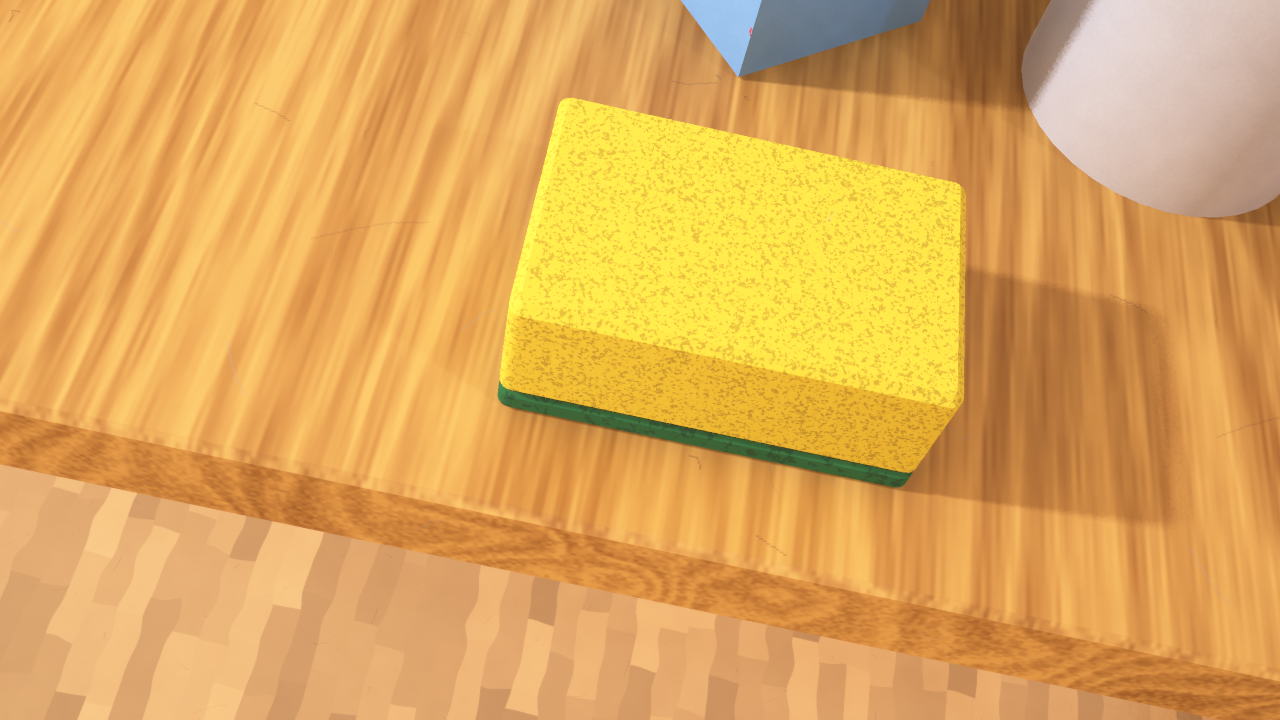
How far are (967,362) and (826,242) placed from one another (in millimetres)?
58

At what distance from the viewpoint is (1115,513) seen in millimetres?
294

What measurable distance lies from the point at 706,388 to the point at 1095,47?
0.480 ft

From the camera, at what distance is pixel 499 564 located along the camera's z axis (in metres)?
0.292

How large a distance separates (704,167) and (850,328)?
0.048 m

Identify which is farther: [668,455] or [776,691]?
[776,691]

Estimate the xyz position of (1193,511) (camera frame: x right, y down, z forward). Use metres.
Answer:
(0.125, 0.034, 0.298)

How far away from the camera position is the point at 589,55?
0.345 meters

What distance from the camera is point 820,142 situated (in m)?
0.341

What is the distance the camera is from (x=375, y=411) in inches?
10.98

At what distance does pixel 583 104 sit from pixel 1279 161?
0.591 feet

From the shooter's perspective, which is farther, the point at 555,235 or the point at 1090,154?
the point at 1090,154

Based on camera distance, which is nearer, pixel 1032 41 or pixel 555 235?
pixel 555 235

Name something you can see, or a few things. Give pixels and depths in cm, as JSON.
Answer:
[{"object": "sponge", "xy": [739, 296], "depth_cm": 26.3}]

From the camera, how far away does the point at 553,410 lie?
0.282m

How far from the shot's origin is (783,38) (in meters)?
0.344

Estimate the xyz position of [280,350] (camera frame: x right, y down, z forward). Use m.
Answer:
(-0.077, -0.002, 0.283)

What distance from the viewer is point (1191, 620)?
0.927 feet
